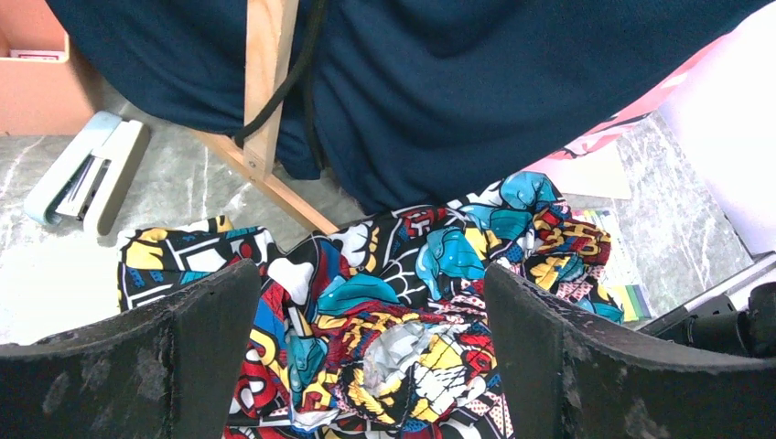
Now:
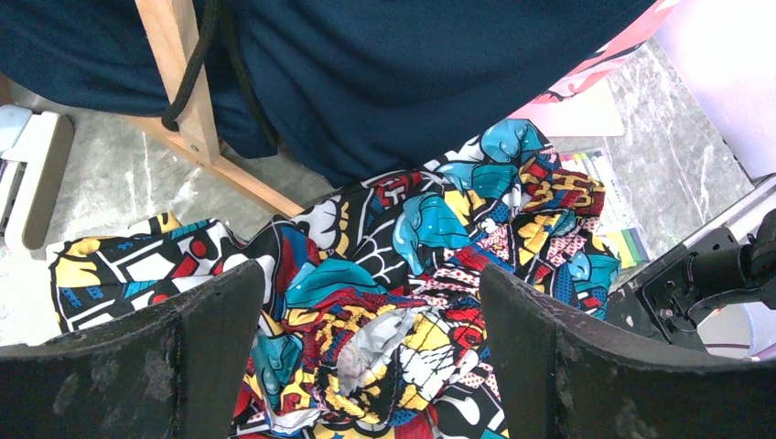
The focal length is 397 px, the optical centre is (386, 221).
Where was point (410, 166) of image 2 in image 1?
[437, 202]
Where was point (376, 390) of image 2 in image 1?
[390, 401]
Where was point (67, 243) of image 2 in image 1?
[137, 231]
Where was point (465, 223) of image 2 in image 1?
[482, 258]
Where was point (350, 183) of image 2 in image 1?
[383, 211]
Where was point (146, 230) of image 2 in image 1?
[205, 228]
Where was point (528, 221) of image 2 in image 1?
[540, 262]
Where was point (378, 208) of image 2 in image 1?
[404, 236]
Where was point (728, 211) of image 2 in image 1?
[728, 281]
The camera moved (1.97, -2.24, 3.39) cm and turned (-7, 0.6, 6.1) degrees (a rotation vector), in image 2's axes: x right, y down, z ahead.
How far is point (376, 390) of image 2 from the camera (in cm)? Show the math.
Match in image 1: (390, 401)
Lens distortion: small
Corrected for the turn = (390, 401) rotated by (7, -0.6, -6.1) degrees = (401, 344)
Disparity in y = 344 − 390 = -46 px
Pixels from centre = 344 − 221 = 123 px
Depth = (focal length × move down − pixels from centre × move ahead) / disparity = (397 × (-2.24) − 123 × 3.39) / (-46) = (-889.28 − 416.97) / (-46) = -1306.25 / (-46) = 28.4 cm
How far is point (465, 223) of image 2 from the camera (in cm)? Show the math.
Match in image 1: (482, 258)
Lens distortion: small
Corrected for the turn = (482, 258) rotated by (7, -0.6, -6.1) degrees = (478, 199)
Disparity in y = 199 − 223 = -24 px
Pixels from centre = 199 − 221 = -22 px
Depth = (focal length × move down − pixels from centre × move ahead) / disparity = (397 × (-2.24) − (-22) × 3.39) / (-24) = (-889.28 − (-74.58)) / (-24) = -814.7 / (-24) = 33.9 cm
